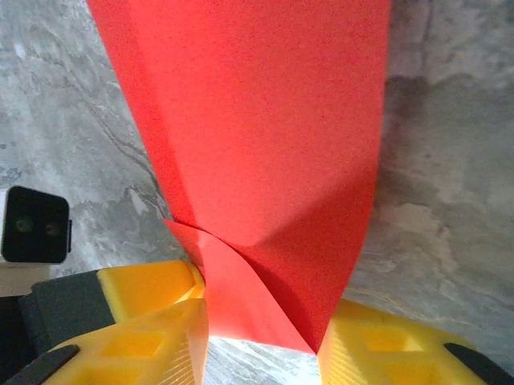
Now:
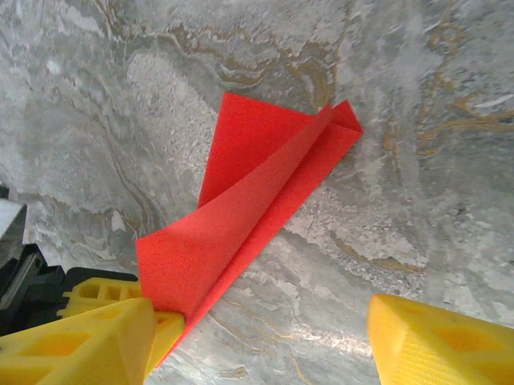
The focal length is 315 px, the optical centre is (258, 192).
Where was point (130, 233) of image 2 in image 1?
[153, 211]
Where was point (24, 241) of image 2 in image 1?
[94, 256]
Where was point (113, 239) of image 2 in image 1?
[144, 225]
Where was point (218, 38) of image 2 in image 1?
out of view
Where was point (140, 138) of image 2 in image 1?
[104, 74]
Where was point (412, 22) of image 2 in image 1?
out of view
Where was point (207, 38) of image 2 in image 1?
out of view
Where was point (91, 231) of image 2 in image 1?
[126, 224]
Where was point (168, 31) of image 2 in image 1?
out of view
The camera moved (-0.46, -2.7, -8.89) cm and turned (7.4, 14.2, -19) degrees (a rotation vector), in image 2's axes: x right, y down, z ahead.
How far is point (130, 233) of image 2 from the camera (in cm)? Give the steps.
Match in image 1: (153, 211)
Lens distortion: small
With the camera's turn undone = (153, 211) rotated by (-7.4, -14.2, 19) degrees = (48, 202)
Shift in x = 48 - 130 = -82 px
Pixels from centre = 48 - 258 = -210 px
Depth = (focal length × move right - pixels from centre × move ahead) / shift = (315 × (-0.46) - (-210) × (-8.89)) / (-82) = (-144.9 - 1866.9) / (-82) = -2011.8 / (-82) = 24.5 cm
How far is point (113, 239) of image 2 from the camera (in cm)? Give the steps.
Match in image 1: (144, 225)
Lens distortion: small
With the camera's turn undone = (144, 225) rotated by (-7.4, -14.2, 19) degrees = (31, 214)
Shift in x = 31 - 113 = -82 px
Pixels from centre = 31 - 258 = -227 px
Depth = (focal length × move right - pixels from centre × move ahead) / shift = (315 × (-0.46) - (-227) × (-8.89)) / (-82) = (-144.9 - 2018.03) / (-82) = -2162.93 / (-82) = 26.4 cm
